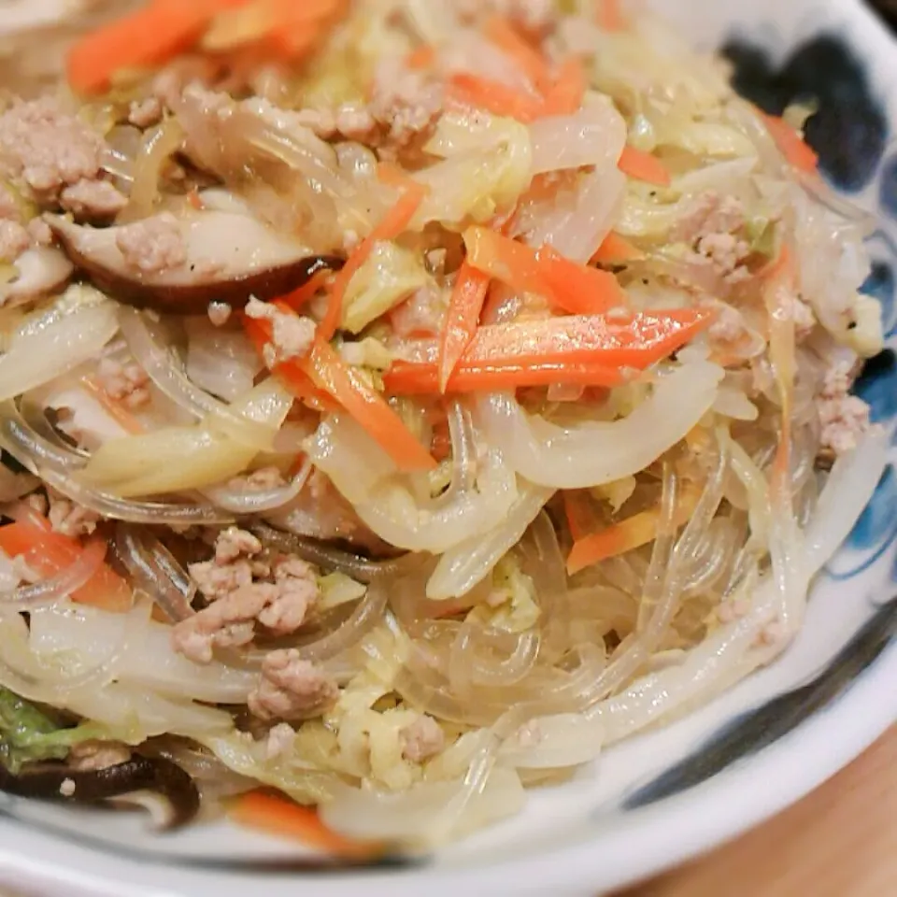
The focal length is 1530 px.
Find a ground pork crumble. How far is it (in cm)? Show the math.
Position in the image: (245, 596)
Endpoints: (174, 641), (303, 561)
Size in the image = √((303 - 174)² + (641 - 561)²) = 152 px
True size ≈ 2.2 cm
Depth = focal length × true size / size in the image = 1530 × 2.2 / 152 = 22.1 cm
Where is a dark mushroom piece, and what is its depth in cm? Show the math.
Position in the image: (206, 266)
Endpoints: (68, 255), (340, 266)
Size in the image = √((340 - 68)² + (266 - 255)²) = 272 px
True size ≈ 3.8 cm
Depth = focal length × true size / size in the image = 1530 × 3.8 / 272 = 21.4 cm
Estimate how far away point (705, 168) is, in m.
0.250
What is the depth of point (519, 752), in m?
0.218
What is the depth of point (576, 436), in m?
0.222
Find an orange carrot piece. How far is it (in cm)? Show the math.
Position in the image: (555, 354)
Endpoints: (384, 379), (709, 323)
Size in the image = √((709 - 384)² + (379 - 323)²) = 330 px
True size ≈ 4.7 cm
Depth = focal length × true size / size in the image = 1530 × 4.7 / 330 = 21.8 cm
